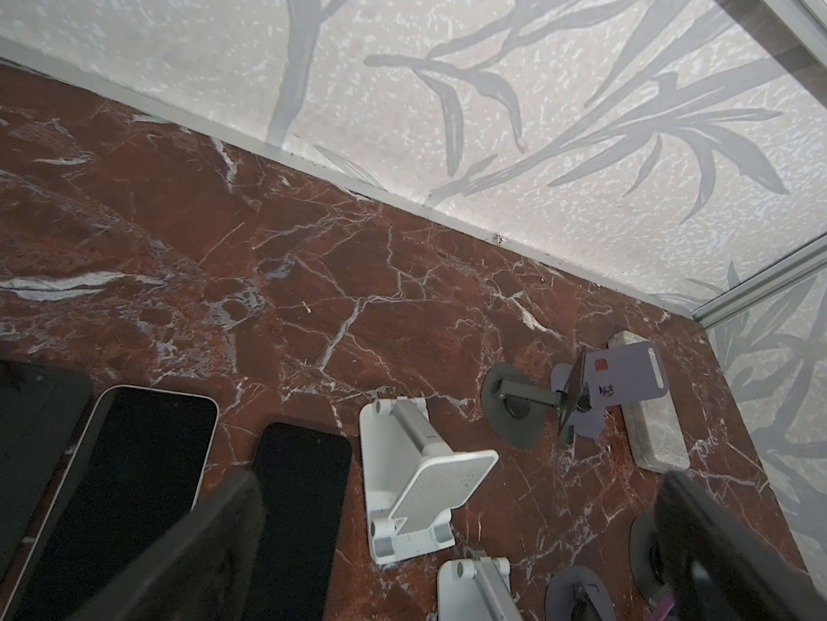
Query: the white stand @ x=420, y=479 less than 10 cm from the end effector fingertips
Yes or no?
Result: no
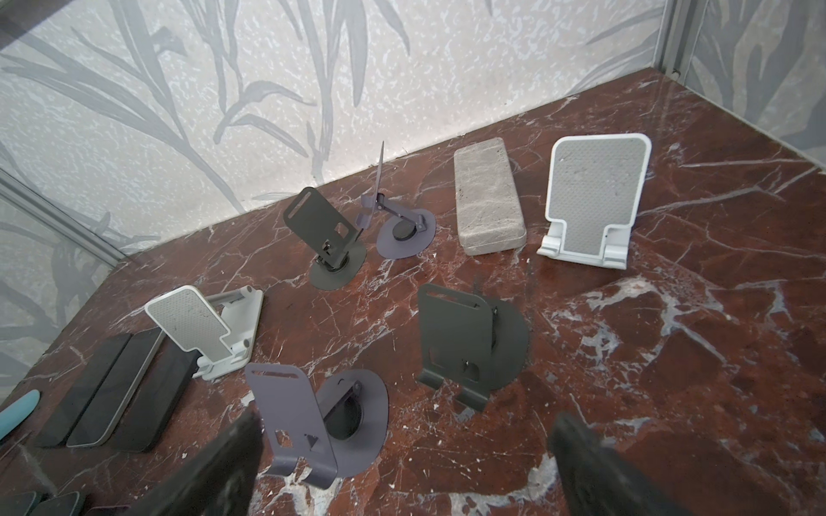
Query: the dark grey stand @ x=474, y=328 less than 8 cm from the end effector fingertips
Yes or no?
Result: no
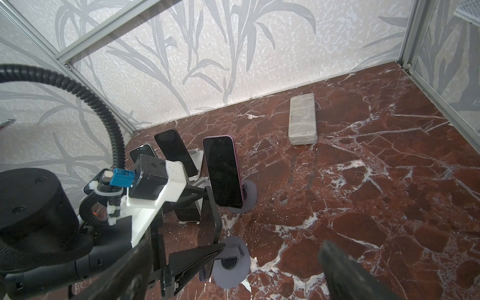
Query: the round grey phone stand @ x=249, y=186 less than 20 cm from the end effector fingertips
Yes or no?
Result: no
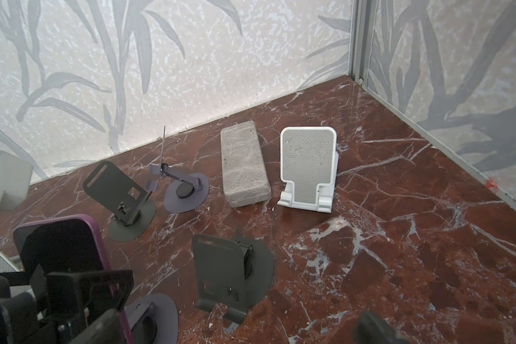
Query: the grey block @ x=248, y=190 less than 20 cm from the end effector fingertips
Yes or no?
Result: no
